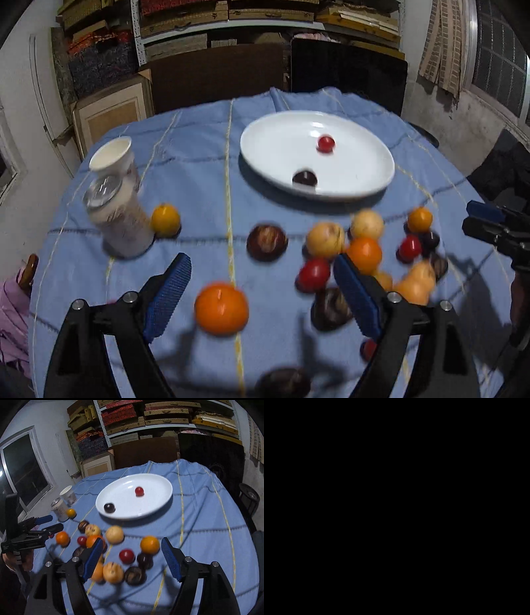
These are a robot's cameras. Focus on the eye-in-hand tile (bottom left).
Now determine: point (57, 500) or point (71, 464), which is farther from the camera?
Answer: point (71, 464)
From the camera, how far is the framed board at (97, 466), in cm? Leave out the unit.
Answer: 133.2
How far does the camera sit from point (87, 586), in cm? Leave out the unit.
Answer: 16.0
